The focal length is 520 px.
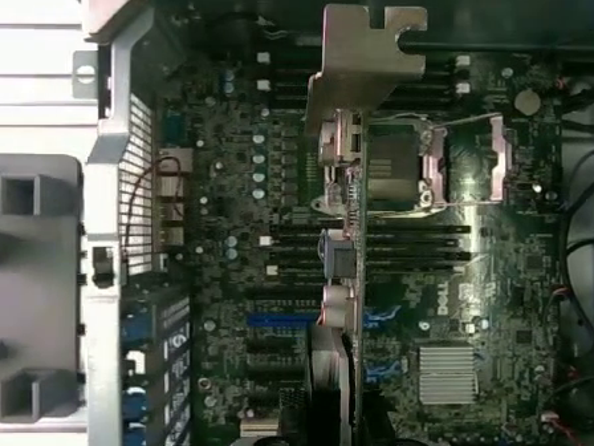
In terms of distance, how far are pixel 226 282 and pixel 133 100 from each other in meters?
0.148

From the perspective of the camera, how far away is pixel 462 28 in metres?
0.368

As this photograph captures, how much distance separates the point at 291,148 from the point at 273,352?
0.509ft

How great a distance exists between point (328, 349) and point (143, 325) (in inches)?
6.59

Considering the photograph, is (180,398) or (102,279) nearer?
(102,279)

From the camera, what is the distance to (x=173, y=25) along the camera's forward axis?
12.23 inches

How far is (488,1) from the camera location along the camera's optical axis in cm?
32.3

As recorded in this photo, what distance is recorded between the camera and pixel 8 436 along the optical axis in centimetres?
41.5

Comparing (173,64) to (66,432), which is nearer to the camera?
(173,64)

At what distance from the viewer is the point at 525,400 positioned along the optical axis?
39.5 centimetres

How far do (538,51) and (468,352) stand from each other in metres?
0.237

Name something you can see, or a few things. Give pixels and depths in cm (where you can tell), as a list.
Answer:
- motherboard [231, 190]: 40.0 cm
- gpu [345, 254]

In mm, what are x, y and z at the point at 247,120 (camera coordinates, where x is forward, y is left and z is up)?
(401, 37, 78)

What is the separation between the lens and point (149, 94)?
0.353 meters

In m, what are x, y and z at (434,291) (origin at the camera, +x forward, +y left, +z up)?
(0.397, -0.106, -0.053)

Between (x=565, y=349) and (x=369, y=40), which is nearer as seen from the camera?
(x=369, y=40)

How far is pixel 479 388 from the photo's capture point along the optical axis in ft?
1.296

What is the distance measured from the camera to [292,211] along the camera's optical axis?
15.69 inches
